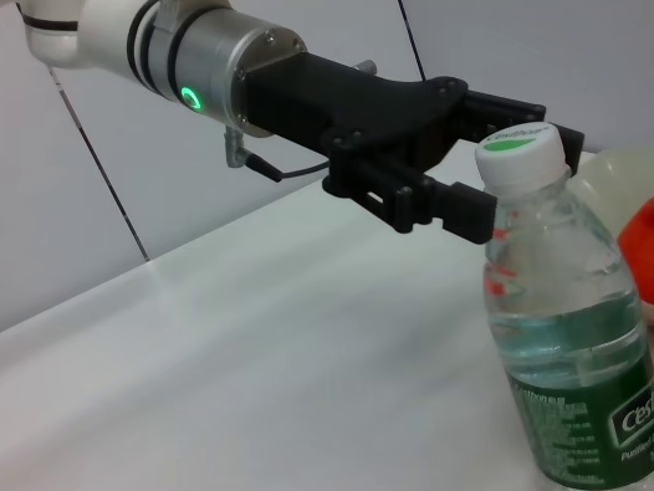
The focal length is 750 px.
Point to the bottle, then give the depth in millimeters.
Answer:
[578, 357], 298 millimeters

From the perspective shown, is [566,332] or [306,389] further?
[306,389]

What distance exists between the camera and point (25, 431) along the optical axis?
0.60 meters

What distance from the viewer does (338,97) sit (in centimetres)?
35.1

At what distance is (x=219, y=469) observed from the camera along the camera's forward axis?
0.47 meters

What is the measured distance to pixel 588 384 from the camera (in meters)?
0.30

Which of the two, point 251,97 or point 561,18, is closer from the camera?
point 251,97

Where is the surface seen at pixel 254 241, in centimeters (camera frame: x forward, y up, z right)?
(81.3, 0.4, -7.9)

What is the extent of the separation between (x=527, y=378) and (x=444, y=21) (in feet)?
2.00

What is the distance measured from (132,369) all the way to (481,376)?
1.027ft

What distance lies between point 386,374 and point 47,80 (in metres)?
0.52

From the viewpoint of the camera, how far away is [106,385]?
0.63 m

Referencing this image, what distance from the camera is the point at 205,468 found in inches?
18.84

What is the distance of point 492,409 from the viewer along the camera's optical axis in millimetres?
431

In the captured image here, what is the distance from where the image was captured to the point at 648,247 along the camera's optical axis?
425mm

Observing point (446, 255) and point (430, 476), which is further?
point (446, 255)

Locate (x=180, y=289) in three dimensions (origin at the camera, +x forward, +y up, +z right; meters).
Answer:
(0.763, -0.044, -0.148)

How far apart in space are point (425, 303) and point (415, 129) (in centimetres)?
25.6
